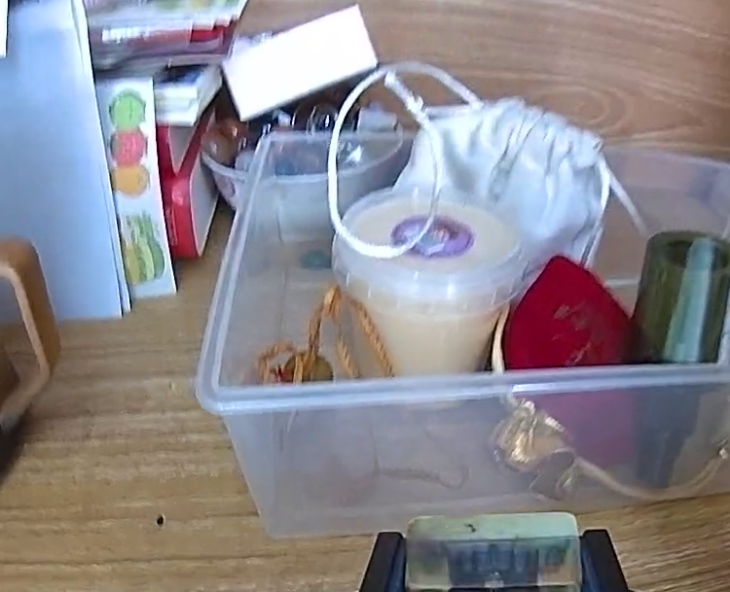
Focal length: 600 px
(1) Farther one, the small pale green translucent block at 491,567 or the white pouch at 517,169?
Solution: the white pouch
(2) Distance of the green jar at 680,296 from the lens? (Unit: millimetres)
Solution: ~195 mm
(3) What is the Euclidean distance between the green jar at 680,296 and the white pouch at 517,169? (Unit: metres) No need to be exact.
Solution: ~0.08 m
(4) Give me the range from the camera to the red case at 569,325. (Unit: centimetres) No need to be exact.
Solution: ~21 cm
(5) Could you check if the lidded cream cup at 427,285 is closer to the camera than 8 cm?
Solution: nope
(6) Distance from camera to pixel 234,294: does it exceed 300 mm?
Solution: nope
